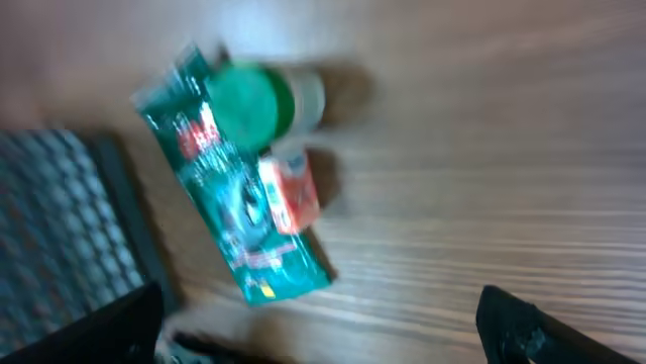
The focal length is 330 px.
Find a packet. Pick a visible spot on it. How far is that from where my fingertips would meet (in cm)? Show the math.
Where the fingertips would meet: pixel (319, 301), depth ≈ 9.5 cm
Packet: pixel (277, 271), depth ≈ 37.8 cm
Forward = object depth - fingertip depth = 37.8 - 9.5 = 28.3 cm
Right of the fingertips ≈ -4.9 cm
Down from the fingertips ≈ 6.9 cm
Distance = √(forward² + right² + down²) = √(28.3² + (-4.9)² + 6.9²) = 29.5 cm
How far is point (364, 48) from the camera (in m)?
0.276
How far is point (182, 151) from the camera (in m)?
0.389
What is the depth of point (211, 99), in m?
0.259
